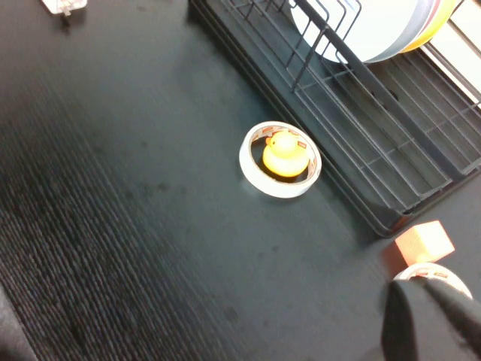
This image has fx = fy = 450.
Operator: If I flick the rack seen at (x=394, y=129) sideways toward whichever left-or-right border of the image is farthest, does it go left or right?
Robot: Left
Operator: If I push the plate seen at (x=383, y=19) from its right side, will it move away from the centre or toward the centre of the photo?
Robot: Toward the centre
